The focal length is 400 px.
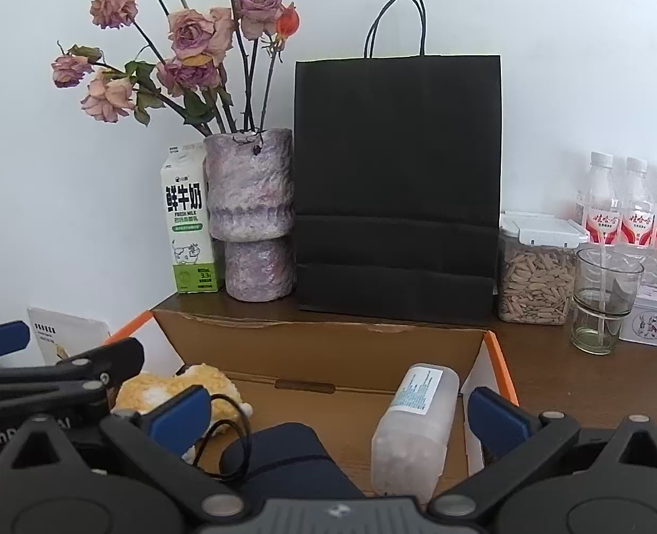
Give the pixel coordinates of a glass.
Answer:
(603, 300)

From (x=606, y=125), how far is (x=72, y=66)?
77.2 cm

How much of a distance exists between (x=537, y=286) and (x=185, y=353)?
0.41 metres

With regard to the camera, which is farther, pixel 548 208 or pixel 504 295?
pixel 548 208

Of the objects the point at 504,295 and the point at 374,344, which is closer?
the point at 374,344

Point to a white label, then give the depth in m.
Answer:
(417, 389), 0.248 m

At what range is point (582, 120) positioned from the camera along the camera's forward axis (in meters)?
0.45

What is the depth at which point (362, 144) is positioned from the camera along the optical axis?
1.501 feet

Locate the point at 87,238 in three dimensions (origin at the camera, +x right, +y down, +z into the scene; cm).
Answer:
(-55.5, -7.5, 79.2)

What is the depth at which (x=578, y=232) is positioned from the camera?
0.42m

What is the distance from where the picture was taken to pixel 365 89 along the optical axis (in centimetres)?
44.1

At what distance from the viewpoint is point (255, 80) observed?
0.51 meters

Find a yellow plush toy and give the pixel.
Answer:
(170, 388)

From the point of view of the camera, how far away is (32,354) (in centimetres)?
106.0

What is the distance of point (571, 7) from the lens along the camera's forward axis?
0.39m

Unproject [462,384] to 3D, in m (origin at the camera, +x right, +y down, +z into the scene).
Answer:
(0.120, 0.105, 0.329)

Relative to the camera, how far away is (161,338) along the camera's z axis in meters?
0.37

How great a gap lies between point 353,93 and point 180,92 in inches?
9.96

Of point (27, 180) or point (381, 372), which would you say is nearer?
point (381, 372)

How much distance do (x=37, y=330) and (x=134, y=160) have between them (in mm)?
741
